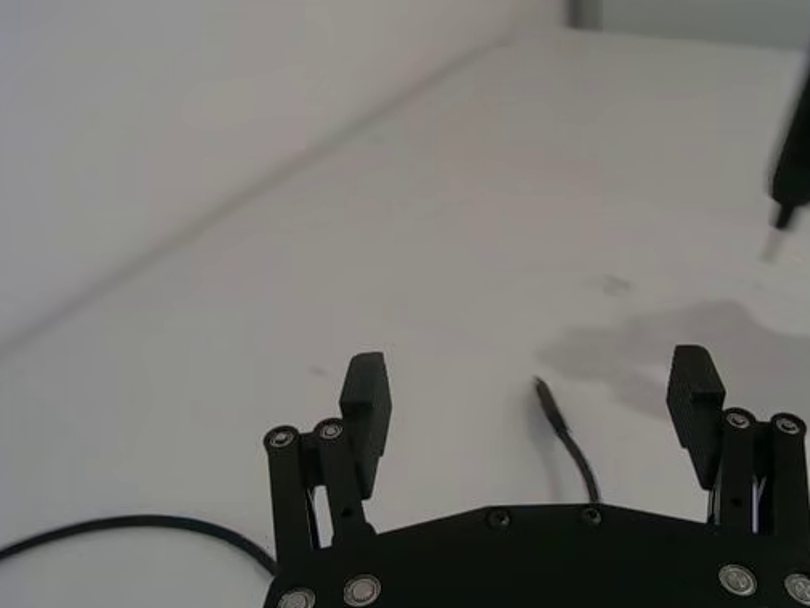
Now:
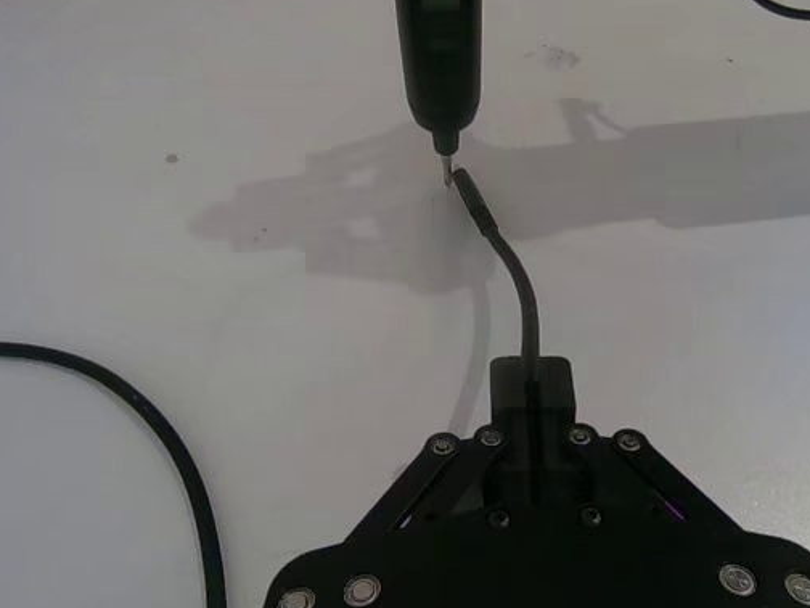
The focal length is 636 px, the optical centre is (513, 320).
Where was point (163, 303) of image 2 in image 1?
hidden
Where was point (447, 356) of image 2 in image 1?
hidden
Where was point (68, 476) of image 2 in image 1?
out of view
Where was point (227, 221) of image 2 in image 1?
[397, 443]
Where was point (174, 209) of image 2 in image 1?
hidden
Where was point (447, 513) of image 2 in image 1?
on the gripper
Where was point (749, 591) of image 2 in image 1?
on the gripper
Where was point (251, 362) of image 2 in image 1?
hidden
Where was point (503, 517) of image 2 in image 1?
on the gripper
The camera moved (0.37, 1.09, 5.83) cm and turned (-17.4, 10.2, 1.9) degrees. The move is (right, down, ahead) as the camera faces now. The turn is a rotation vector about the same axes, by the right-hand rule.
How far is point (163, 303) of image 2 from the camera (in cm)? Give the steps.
Same point in image 1: hidden, so can't triangulate
Depth: about 27.7 cm
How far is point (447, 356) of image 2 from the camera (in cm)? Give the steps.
Same point in image 1: hidden, so can't triangulate
Depth: about 26.7 cm
